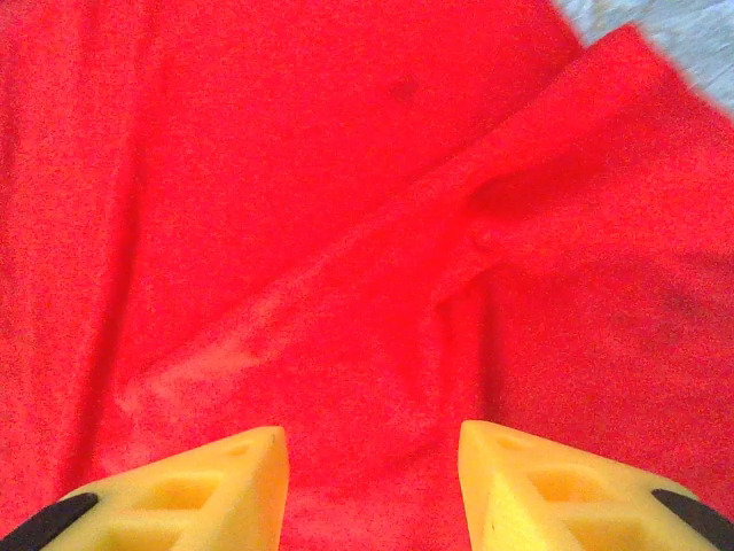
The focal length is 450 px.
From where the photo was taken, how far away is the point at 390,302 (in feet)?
0.603

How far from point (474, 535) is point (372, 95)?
0.171 meters

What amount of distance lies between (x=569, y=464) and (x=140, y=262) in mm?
237

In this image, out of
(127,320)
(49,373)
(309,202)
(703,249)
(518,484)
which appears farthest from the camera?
(49,373)

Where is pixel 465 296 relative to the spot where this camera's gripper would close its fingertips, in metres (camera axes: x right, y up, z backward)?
(0.036, 0.028, -0.078)

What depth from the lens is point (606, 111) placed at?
157 millimetres

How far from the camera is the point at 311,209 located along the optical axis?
0.667 feet

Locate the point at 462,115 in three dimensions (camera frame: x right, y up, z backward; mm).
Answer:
(38, 64, -178)

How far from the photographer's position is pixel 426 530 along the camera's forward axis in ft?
0.554

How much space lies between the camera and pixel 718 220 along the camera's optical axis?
5.55 inches

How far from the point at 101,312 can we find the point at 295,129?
154 mm

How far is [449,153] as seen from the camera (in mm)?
179

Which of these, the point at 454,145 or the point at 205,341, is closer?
the point at 454,145

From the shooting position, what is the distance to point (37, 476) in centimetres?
26.3

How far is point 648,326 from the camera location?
0.480 feet

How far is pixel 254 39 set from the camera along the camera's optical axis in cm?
22.7

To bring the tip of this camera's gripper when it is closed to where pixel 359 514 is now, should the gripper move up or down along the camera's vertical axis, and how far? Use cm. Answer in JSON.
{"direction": "down", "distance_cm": 6.1}

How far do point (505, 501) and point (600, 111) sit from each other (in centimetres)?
14.5

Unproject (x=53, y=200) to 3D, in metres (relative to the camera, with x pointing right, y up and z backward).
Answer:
(-0.202, 0.048, -0.284)

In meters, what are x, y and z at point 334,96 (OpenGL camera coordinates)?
(-0.016, 0.082, -0.204)

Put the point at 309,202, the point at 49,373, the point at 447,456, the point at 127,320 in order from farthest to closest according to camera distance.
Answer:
the point at 49,373
the point at 127,320
the point at 309,202
the point at 447,456

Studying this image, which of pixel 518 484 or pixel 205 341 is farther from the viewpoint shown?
pixel 205 341

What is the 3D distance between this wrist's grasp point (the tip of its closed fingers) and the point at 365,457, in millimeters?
97

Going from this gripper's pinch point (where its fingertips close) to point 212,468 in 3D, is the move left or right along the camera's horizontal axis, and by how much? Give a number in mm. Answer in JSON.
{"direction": "left", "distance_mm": 26}

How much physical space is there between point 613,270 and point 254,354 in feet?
0.503

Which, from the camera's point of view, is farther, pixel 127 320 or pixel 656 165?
pixel 127 320

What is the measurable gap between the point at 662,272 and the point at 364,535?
148 millimetres
